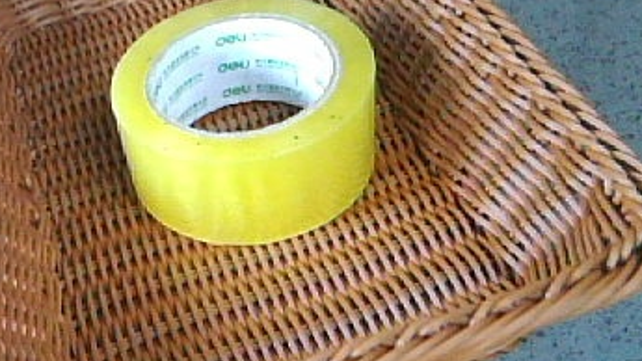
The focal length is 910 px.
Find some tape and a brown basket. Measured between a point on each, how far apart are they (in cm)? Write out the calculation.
Tape: at (268, 185), depth ≈ 34.8 cm
Brown basket: at (103, 343), depth ≈ 35.7 cm
Difference in the image plane ≈ 8.9 cm
Depth difference = 35.7 − 34.8 = 0.9 cm
Straight-line distance = √(difference in the image plane² + depth difference²) = √(8.9² + 0.9²) = 8.9 cm
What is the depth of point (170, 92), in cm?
40.3
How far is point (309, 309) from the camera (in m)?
0.350
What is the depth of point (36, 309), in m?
0.351
